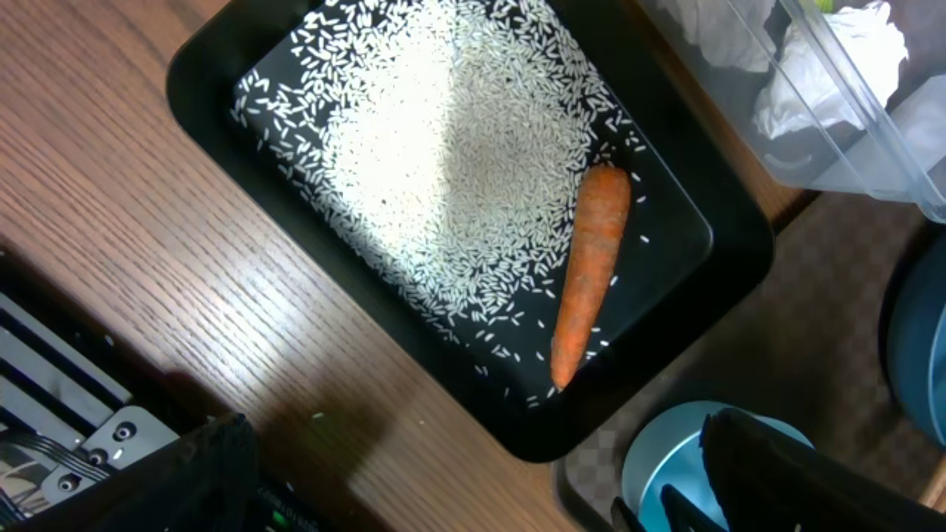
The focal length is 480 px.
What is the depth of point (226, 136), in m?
0.241
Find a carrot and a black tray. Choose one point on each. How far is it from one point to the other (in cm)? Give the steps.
Carrot: pixel (602, 207), depth: about 25.2 cm
Black tray: pixel (698, 268), depth: about 29.5 cm
Difference in the image plane: about 7.8 cm
Depth difference = 29.5 - 25.2 = 4.3 cm
Distance = sqrt(difference in the image plane^2 + depth difference^2) = sqrt(7.8^2 + 4.3^2) = 8.9 cm
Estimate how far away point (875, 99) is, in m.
0.188
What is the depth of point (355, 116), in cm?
25.1
